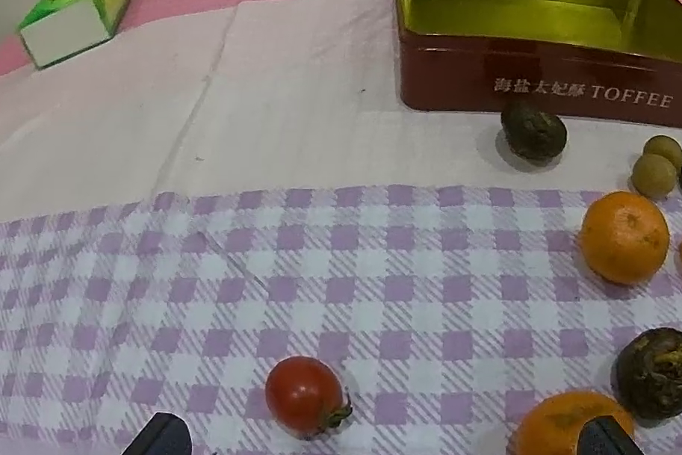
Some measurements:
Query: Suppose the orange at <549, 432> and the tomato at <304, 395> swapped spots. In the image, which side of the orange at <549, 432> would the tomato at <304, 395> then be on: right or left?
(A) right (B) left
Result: A
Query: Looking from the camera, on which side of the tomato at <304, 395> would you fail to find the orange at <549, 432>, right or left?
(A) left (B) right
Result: A
